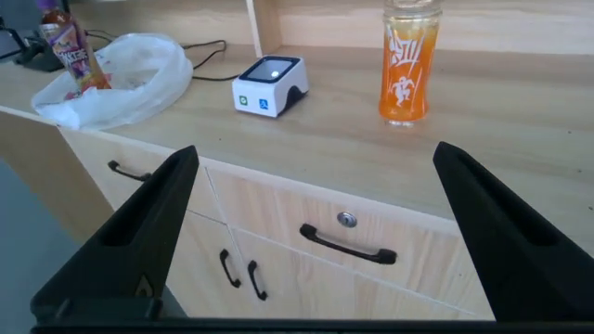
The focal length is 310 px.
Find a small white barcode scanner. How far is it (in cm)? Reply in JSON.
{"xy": [271, 86], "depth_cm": 47.3}
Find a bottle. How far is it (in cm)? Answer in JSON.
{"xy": [411, 15], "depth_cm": 33.8}
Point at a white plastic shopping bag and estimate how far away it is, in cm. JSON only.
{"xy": [145, 64], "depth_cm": 73.7}
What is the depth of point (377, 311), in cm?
45.4
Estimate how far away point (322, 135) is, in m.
0.443
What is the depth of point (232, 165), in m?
0.414
